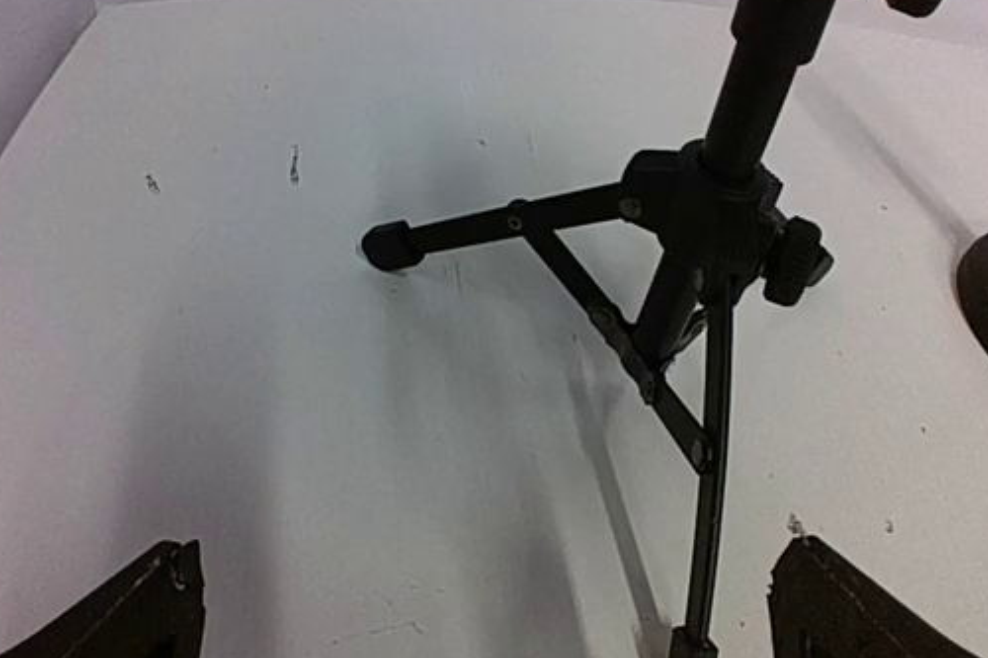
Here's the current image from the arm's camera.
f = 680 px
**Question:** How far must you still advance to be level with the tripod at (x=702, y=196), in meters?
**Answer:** 0.078 m along the approach axis.

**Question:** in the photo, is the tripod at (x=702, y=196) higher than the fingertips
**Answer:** Yes.

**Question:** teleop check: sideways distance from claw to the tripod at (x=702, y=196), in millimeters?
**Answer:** Roughly 49 mm right.

